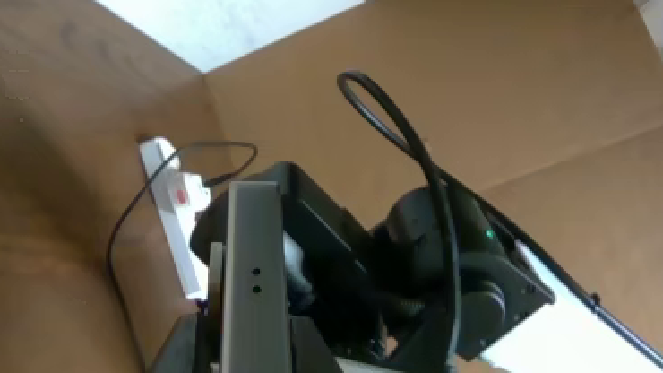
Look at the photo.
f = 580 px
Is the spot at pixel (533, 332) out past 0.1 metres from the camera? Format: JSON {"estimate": true}
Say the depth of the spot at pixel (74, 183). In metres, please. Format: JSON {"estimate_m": 0.543}
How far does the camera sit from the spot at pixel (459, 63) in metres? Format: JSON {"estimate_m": 1.047}
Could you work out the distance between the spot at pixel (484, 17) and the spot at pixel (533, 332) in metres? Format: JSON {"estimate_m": 0.824}
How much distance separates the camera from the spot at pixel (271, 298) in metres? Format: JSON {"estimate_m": 0.089}
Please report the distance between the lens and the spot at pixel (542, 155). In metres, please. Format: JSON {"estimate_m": 1.012}
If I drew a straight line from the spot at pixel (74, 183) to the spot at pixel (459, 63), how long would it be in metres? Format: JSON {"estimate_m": 0.724}
